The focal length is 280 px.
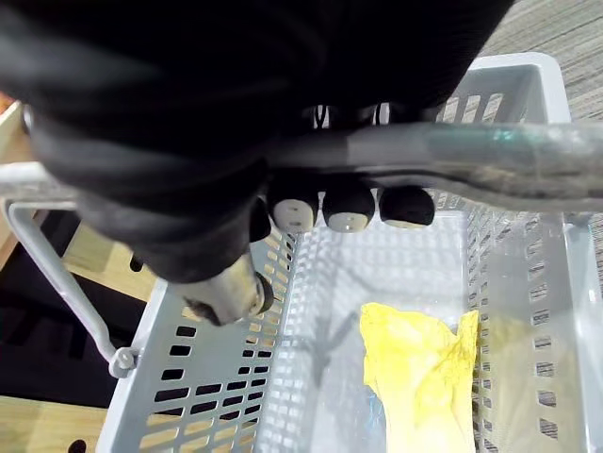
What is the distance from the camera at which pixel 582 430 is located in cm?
10.4

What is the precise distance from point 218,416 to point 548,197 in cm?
27.9

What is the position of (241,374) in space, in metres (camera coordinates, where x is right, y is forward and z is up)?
(-0.053, 0.284, -0.137)

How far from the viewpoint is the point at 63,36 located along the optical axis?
0.036m

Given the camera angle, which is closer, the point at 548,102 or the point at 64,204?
the point at 64,204

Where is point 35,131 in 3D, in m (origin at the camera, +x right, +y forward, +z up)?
(-0.045, 0.049, 0.018)

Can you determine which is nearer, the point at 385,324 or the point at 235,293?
the point at 235,293

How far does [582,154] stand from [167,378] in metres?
0.242

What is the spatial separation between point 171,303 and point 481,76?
258 millimetres

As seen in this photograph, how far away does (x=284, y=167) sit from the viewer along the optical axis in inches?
3.29

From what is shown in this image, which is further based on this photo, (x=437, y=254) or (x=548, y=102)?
(x=437, y=254)

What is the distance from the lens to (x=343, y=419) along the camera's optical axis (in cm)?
28.3

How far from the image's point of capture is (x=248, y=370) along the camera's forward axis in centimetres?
29.7

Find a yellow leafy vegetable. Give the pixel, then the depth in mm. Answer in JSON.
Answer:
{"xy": [418, 369], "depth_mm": 250}

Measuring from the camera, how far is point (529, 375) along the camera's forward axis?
0.147 meters

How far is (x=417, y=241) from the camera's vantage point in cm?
32.0

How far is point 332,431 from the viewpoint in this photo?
28.3 centimetres

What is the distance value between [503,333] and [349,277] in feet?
0.554
